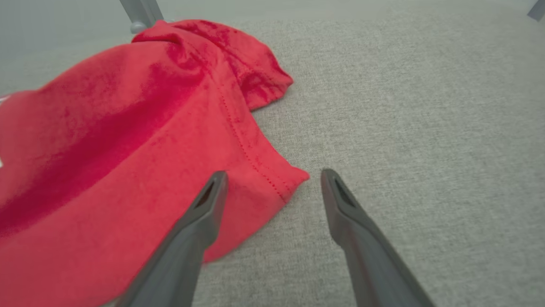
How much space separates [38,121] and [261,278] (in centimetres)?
13.2

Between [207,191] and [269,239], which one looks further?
[269,239]

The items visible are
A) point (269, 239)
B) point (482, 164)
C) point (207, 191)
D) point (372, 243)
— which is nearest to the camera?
point (372, 243)

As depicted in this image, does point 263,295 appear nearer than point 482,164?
Yes

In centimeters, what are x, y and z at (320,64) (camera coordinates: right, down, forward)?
(3.8, -7.0, 18.6)

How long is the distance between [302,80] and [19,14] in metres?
0.661

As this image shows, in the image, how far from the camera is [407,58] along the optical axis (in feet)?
0.618

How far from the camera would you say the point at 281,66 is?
0.187m

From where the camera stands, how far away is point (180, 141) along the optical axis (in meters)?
0.129

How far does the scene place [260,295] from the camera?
0.334 feet

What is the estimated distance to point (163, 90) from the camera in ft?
0.448

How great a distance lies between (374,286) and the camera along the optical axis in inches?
2.43

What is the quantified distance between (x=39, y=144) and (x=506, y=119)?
27.4cm

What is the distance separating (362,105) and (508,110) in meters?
0.100

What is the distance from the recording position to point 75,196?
11.8cm

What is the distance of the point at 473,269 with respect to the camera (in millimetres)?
105

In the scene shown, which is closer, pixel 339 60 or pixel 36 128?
pixel 36 128

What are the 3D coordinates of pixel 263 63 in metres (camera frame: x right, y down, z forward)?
(-0.006, -0.058, 0.151)

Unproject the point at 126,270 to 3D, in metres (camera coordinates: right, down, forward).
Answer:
(-0.069, 0.056, 0.105)

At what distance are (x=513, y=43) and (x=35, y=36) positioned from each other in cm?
81.8

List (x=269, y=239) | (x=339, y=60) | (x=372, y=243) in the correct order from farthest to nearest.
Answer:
(x=339, y=60)
(x=269, y=239)
(x=372, y=243)

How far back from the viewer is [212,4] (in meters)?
0.485

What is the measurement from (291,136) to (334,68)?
76 millimetres
